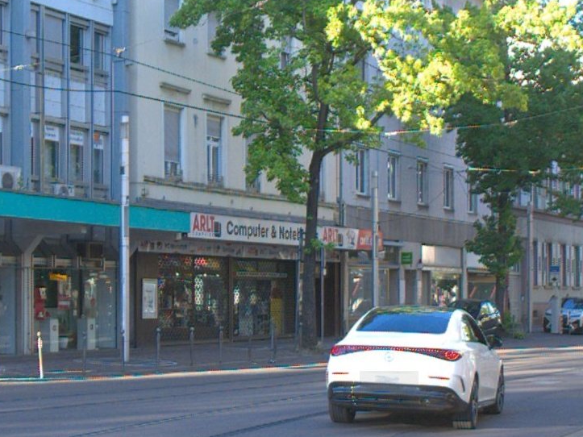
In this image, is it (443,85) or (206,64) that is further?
(206,64)

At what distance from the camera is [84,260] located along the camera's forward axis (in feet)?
122

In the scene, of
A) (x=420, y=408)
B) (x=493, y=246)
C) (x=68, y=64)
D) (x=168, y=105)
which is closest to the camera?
(x=420, y=408)

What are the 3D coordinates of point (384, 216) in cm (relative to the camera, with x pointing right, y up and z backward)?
(389, 8, -5575)

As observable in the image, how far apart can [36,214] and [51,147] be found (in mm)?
5972

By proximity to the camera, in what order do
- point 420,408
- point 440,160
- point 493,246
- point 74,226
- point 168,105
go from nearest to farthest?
point 420,408 < point 74,226 < point 168,105 < point 493,246 < point 440,160

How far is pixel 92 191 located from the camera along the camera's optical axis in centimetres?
3809

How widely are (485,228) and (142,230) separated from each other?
22.1m

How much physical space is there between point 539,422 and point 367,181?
3766 cm

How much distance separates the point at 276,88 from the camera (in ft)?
129

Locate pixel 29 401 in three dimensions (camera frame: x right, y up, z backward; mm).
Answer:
(-4075, -2720, -19954)

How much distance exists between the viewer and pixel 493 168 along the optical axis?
56.2 m

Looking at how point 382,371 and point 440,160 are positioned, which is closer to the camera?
point 382,371

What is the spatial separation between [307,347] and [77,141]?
924 centimetres

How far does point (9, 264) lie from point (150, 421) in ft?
63.8

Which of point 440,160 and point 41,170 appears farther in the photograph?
point 440,160

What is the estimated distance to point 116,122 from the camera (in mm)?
39104

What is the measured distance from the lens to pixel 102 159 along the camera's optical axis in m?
39.0

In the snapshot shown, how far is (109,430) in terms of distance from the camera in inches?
598

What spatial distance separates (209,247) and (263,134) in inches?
219

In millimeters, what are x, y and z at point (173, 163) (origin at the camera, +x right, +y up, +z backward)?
(-3802, 1712, -42079)

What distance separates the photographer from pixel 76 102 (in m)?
37.9

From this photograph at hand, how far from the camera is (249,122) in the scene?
39312 millimetres
